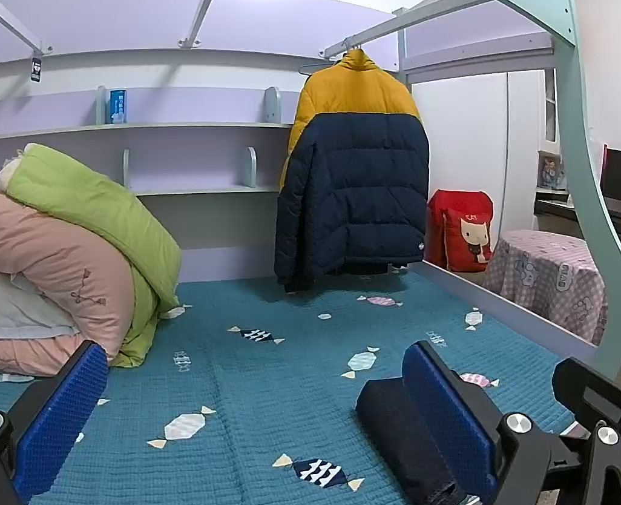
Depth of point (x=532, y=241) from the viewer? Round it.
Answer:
The depth is 125 cm.
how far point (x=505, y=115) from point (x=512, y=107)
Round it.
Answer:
About 8 cm apart.
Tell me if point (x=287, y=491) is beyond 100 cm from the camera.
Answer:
nope
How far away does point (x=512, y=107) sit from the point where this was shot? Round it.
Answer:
Point (x=512, y=107) sits about 199 cm away.
